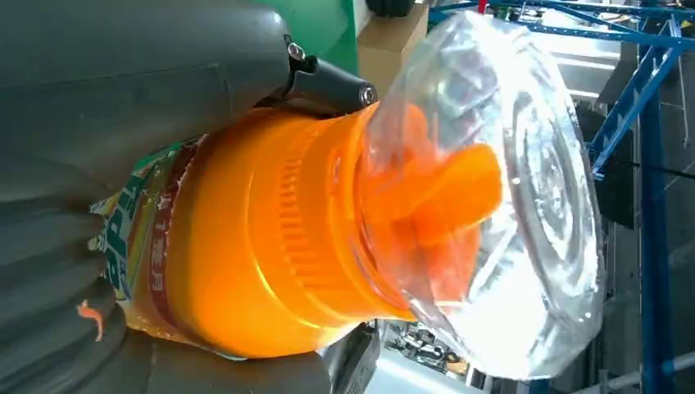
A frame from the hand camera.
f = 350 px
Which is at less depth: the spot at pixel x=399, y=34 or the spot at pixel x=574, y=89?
The spot at pixel x=399, y=34
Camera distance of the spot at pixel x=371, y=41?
Approximately 0.797 metres
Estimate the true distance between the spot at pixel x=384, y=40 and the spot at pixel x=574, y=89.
Approximately 5.193 metres
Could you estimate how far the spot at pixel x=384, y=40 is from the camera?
Approximately 0.792 metres
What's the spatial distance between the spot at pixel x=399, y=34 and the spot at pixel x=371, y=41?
Approximately 0.065 metres
